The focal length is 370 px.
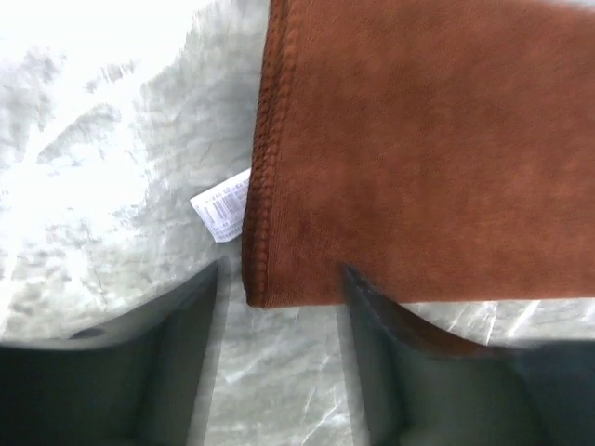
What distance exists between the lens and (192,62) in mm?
141

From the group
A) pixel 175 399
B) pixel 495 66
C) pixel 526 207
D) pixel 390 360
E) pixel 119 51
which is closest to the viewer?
pixel 390 360

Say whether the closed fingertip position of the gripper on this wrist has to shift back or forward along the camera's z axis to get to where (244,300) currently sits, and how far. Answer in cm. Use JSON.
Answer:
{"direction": "forward", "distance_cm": 3.6}

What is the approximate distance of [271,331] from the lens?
0.643 ft

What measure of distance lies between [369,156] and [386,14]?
5.5cm

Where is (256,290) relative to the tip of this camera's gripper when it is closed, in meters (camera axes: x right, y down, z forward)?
(-0.012, 0.011, 0.012)

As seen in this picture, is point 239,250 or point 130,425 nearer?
point 130,425

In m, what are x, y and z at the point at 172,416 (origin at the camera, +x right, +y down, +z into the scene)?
(-0.029, 0.044, 0.083)

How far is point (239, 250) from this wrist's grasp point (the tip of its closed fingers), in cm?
3.3

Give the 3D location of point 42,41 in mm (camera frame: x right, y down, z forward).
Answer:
(-90, -65, 128)

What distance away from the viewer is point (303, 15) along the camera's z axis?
13.7 cm

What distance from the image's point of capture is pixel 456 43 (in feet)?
0.483

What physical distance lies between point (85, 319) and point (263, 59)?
14.2 cm

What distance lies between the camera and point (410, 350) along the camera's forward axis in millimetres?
61

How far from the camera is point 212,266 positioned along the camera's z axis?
136mm

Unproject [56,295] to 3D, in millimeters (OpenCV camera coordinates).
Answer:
(-108, 31, 162)

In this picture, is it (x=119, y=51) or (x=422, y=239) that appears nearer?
(x=119, y=51)

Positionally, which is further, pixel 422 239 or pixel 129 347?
pixel 422 239

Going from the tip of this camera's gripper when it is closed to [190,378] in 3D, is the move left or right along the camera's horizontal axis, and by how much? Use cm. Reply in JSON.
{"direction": "left", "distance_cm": 2.2}

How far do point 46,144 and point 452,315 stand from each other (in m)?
0.227

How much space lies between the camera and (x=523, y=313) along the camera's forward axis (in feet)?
0.779

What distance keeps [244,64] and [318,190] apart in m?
0.059

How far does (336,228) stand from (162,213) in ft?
0.252

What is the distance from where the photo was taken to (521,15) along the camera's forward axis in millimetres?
151

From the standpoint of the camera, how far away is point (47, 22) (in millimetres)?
126

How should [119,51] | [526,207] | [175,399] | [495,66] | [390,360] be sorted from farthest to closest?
[526,207] → [495,66] → [119,51] → [175,399] → [390,360]

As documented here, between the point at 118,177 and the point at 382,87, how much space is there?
11.5 centimetres
